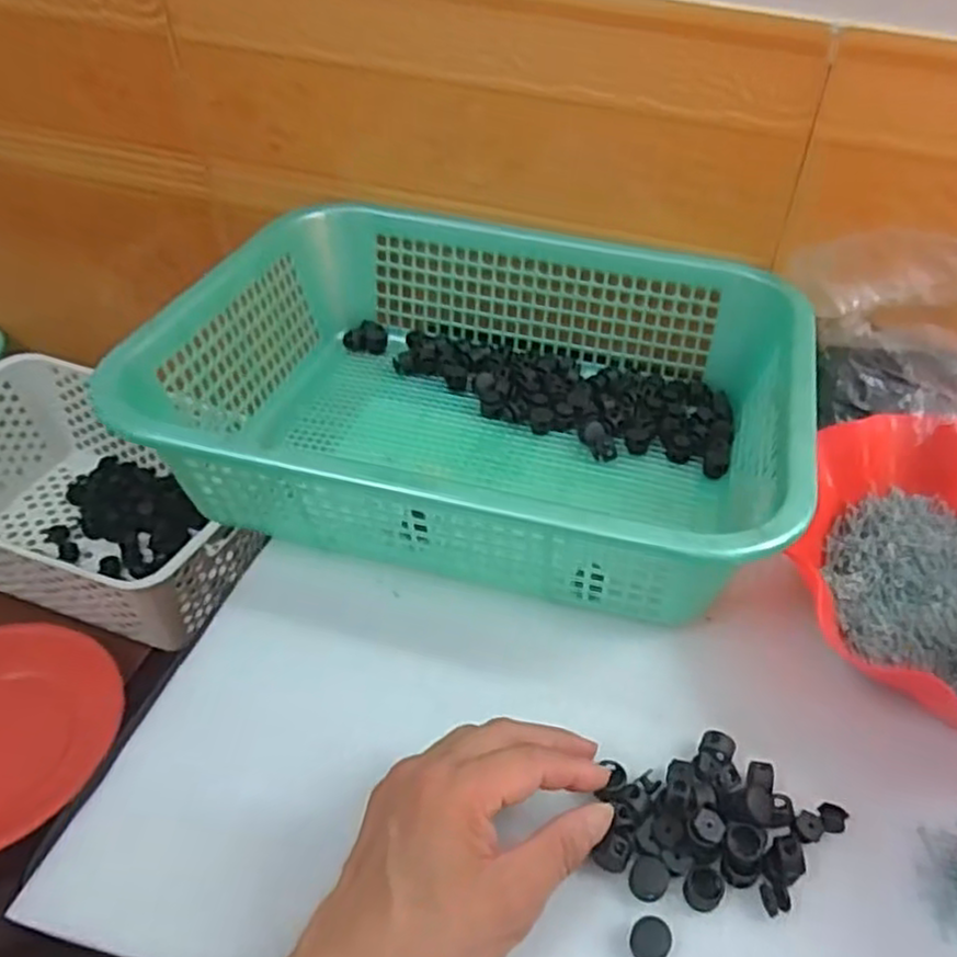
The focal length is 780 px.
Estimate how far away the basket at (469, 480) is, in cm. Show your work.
Edges: (103, 360), (813, 516)
True size ≈ 48.0 cm
Size in the image = sqrt((813 - 103)^2 + (516 - 360)^2) = 727 px
Depth = focal length * true size / size in the image = 780 * 48.0 / 727 = 51.5 cm
